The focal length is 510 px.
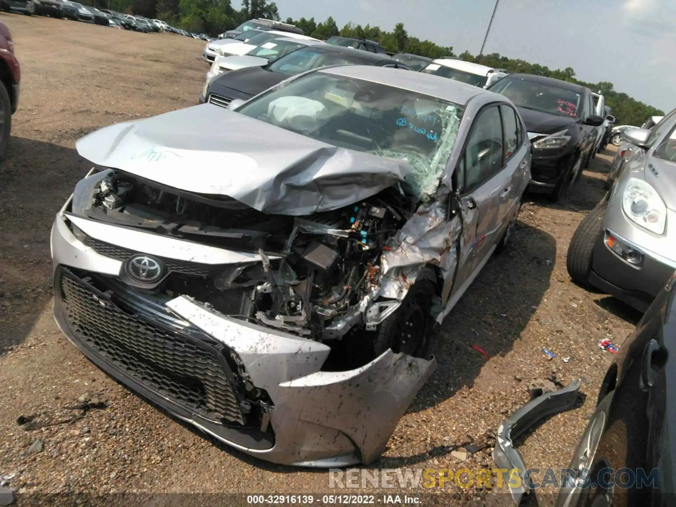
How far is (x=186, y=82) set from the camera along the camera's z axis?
40.5 ft

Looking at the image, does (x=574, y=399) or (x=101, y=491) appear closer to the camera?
(x=101, y=491)

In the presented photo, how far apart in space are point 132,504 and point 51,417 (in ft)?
2.18

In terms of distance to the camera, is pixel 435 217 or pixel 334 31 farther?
pixel 334 31

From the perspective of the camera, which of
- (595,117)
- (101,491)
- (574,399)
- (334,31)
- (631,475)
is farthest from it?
(334,31)

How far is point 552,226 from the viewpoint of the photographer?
6.83 meters

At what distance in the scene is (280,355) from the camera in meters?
2.09

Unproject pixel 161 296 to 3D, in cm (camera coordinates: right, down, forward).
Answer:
(-81, 20, 232)

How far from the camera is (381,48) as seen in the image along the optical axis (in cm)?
1761

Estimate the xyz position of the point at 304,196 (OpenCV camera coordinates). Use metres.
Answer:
(-0.17, -0.29, 2.58)

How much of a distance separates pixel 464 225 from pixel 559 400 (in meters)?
1.26

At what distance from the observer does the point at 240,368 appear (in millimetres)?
2109

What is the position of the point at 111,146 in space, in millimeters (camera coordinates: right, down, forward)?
(-1223, -577, 2740)

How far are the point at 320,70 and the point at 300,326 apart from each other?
8.79 feet

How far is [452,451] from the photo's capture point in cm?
269

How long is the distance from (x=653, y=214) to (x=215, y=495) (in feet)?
12.2

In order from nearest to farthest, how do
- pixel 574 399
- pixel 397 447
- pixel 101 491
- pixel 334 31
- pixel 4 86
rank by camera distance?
pixel 101 491 → pixel 397 447 → pixel 574 399 → pixel 4 86 → pixel 334 31

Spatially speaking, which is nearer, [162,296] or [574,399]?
[162,296]

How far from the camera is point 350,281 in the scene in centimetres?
255

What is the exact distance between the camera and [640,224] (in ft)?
13.1

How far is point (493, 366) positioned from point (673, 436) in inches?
82.6

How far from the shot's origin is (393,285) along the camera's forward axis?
2.58 metres

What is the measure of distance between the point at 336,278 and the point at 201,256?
67cm
